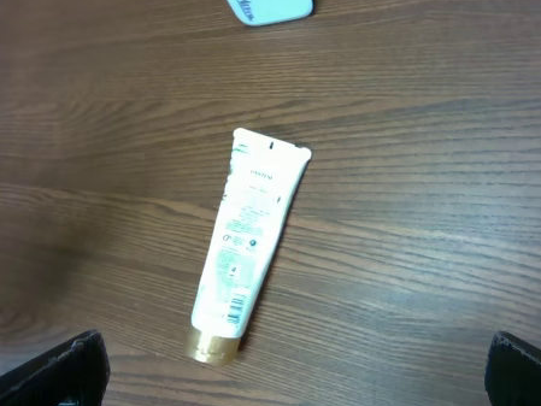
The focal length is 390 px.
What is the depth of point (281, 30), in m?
0.428
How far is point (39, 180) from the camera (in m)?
0.528
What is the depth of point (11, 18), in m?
0.633
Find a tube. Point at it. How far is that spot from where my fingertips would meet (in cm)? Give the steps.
Where the fingertips would meet: pixel (294, 353), depth ~ 9.5 cm
Tube: pixel (268, 164), depth ~ 37.5 cm
Forward = object depth - fingertip depth = 37.5 - 9.5 = 28.0 cm
Right of the fingertips ~ -2.6 cm
Down from the fingertips ~ -7.9 cm
Distance = sqrt(forward**2 + right**2 + down**2) = sqrt(28.0**2 + (-2.6)**2 + (-7.9)**2) = 29.2 cm
